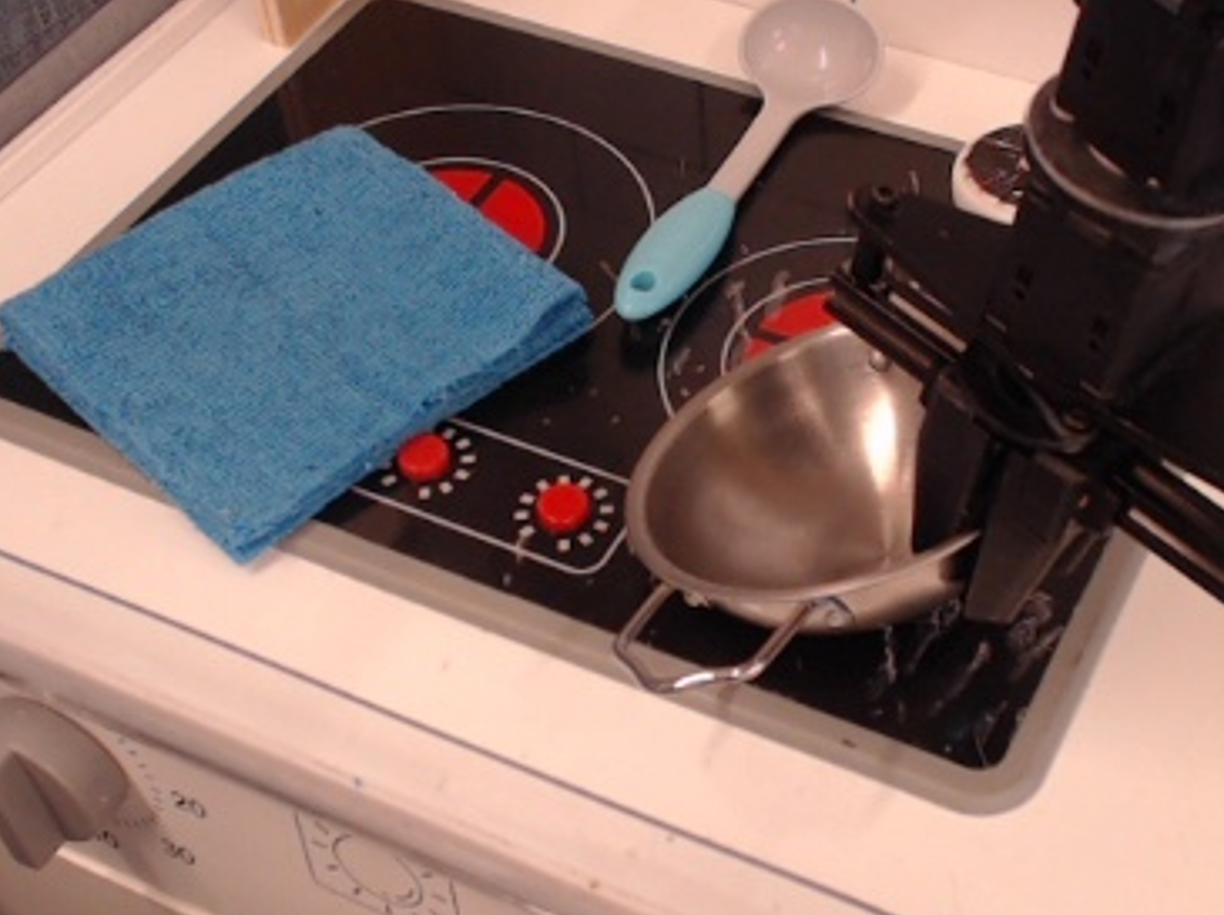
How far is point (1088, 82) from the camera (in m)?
0.320
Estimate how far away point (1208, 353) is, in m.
0.364
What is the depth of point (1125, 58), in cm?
31.2
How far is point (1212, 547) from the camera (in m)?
0.356
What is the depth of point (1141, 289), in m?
0.331
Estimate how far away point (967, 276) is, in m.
0.368
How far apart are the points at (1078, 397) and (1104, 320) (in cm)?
1.8
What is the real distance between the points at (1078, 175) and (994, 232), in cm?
5.9
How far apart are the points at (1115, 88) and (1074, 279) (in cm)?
3.7
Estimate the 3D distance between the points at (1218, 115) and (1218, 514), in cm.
8.4
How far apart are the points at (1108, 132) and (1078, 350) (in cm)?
4.3
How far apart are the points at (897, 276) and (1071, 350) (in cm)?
5.4
